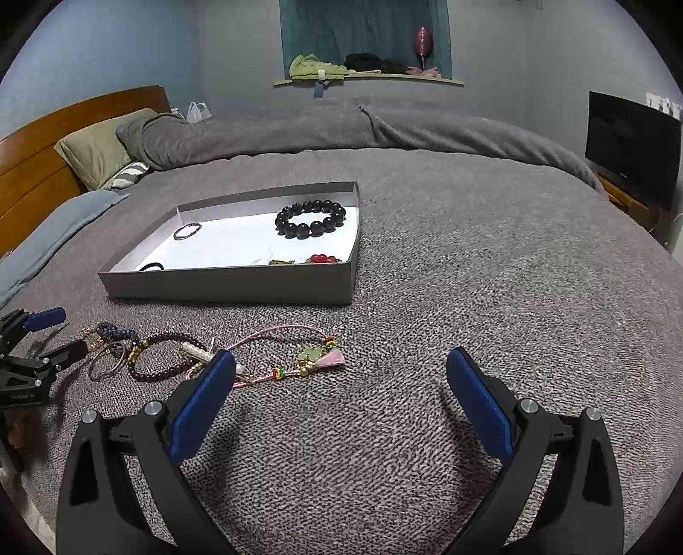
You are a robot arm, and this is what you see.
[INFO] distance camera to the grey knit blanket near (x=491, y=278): 19.0 cm.
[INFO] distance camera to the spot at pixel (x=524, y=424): 5.5 cm.
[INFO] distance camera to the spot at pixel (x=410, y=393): 12.0 cm.
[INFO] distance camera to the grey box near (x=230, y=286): 19.2 cm.
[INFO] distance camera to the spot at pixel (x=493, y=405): 6.7 cm.
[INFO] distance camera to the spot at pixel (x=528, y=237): 24.3 cm.
